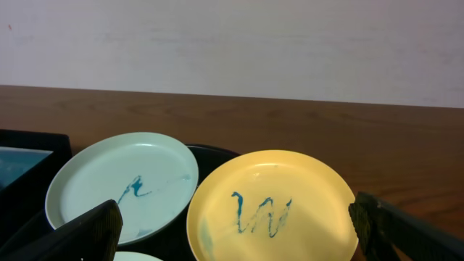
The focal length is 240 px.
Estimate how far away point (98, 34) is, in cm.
58.8
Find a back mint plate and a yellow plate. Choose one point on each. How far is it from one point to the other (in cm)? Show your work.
Back mint plate: at (119, 184), depth ~ 32.3 cm
Yellow plate: at (272, 206), depth ~ 28.0 cm
Offset in the image plane ~ 20.4 cm
Depth offset = 32.3 - 28.0 = 4.3 cm
Straight-line distance = sqrt(offset in the image plane**2 + depth offset**2) = sqrt(20.4**2 + 4.3**2) = 20.8 cm
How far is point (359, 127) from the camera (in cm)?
49.2
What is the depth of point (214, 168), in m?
0.359
